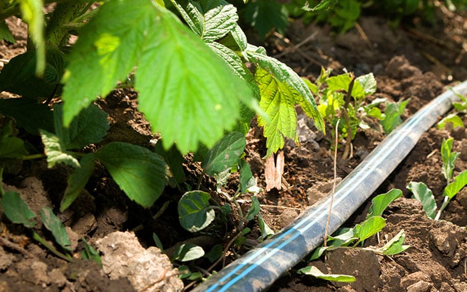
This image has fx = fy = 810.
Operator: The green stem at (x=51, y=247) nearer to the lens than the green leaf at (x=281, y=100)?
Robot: yes
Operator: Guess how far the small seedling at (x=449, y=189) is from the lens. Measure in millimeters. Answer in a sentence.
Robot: The small seedling at (x=449, y=189) sits about 769 millimeters away.
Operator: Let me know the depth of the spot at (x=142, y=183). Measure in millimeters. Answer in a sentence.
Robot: The depth is 582 millimeters.
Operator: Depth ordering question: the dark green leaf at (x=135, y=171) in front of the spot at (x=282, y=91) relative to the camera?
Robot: yes
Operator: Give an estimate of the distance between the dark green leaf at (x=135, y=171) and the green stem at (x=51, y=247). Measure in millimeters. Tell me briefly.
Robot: Looks like 80 millimeters.
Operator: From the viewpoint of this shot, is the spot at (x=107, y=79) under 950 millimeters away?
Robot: yes
